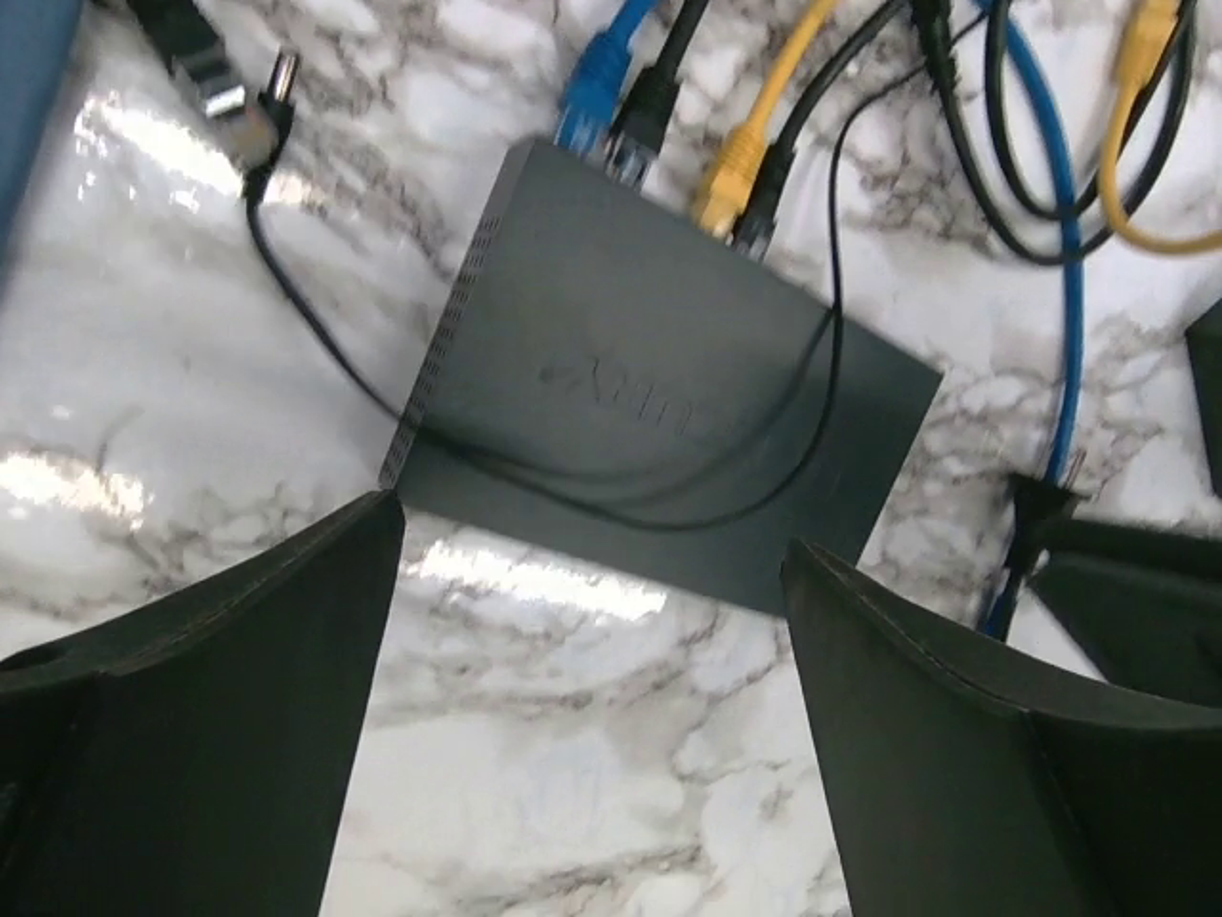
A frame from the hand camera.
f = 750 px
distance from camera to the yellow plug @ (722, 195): 21.3 centimetres.
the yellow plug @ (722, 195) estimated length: 3.2 centimetres.
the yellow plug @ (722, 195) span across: 1.3 centimetres.
